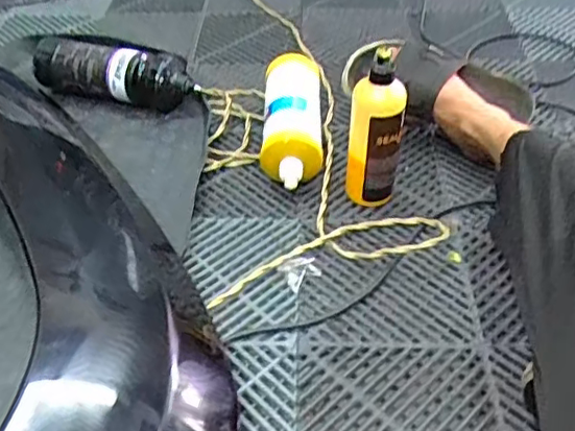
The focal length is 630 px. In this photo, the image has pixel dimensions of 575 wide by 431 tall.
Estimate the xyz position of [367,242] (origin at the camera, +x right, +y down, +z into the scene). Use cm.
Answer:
(10.1, 3.4, 78.6)

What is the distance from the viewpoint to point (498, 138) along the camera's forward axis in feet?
2.66

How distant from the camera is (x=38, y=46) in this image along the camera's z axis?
101.4 centimetres

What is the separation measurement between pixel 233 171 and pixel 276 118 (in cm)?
10.1

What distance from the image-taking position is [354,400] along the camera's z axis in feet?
2.09

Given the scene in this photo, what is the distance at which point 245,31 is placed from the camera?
1.21m

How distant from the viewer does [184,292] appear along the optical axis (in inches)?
26.00

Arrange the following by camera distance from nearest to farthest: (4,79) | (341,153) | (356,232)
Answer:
(356,232) < (341,153) < (4,79)

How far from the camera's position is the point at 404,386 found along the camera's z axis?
2.127ft

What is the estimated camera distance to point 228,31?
1.21m

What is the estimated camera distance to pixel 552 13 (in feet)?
3.73

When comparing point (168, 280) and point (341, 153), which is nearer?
point (168, 280)

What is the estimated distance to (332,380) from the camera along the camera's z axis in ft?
2.14

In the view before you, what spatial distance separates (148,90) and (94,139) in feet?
0.37

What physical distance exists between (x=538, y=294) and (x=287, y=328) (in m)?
0.26

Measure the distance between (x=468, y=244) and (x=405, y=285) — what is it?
0.348ft

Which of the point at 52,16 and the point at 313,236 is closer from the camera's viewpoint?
the point at 313,236

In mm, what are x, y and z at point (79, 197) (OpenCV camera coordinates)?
(-236, -20, 715)

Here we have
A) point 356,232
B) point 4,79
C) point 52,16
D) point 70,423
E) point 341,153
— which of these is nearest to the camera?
point 70,423

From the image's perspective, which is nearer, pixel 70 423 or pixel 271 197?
pixel 70 423

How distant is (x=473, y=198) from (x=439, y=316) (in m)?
0.20

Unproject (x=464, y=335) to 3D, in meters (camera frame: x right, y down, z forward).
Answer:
(0.195, 0.132, 0.691)

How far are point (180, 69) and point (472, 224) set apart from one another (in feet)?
1.62
